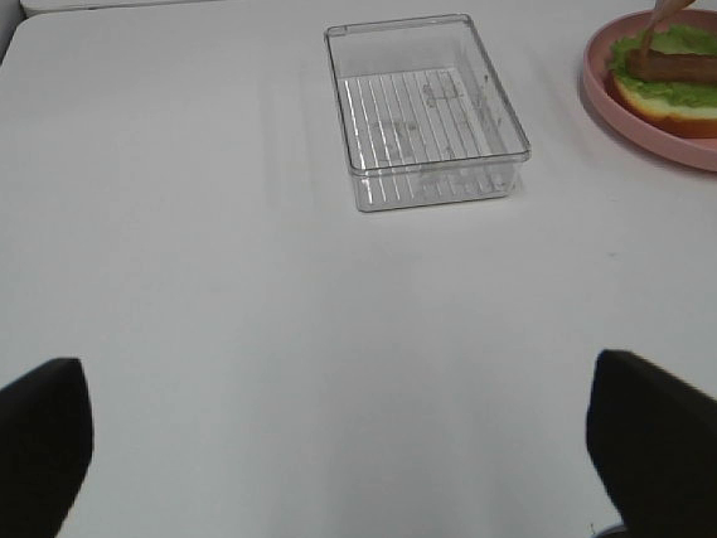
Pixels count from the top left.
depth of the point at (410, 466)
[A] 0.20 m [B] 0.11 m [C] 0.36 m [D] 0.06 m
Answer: [C]
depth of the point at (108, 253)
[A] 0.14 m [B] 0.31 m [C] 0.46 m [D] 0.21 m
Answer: [C]
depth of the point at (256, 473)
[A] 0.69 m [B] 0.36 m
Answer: [B]
